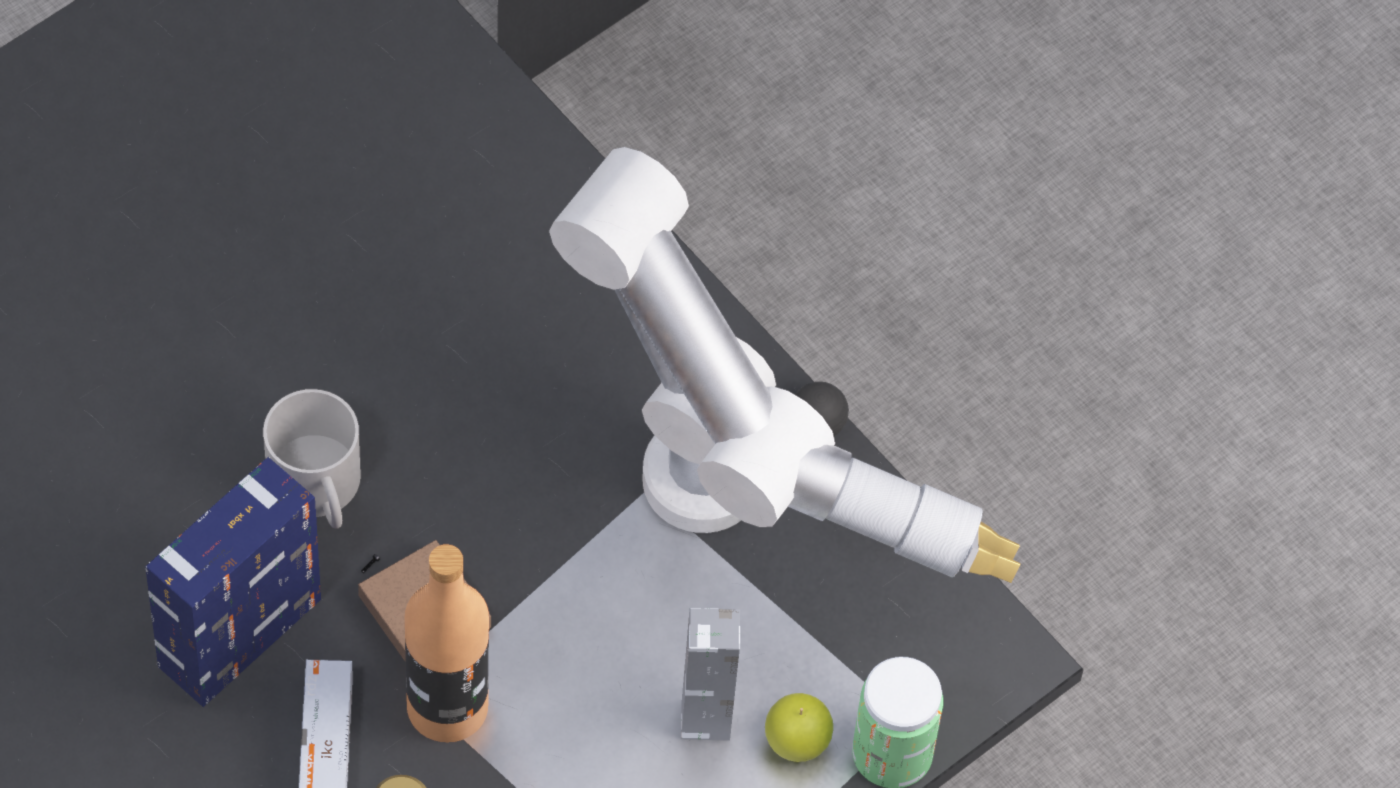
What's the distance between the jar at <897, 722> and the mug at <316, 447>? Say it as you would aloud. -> Sixty-six centimetres
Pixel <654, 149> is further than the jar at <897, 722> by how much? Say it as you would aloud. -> One hundred twenty-four centimetres
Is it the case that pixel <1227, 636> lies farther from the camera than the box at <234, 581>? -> Yes
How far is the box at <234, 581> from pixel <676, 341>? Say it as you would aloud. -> Forty-six centimetres
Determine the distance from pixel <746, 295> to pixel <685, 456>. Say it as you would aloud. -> One hundred four centimetres
